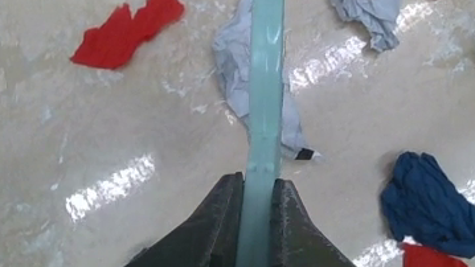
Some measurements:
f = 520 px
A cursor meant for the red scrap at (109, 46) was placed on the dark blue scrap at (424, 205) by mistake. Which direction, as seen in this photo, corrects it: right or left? left
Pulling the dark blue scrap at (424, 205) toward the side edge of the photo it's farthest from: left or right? left
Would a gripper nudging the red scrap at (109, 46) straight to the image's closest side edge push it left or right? left
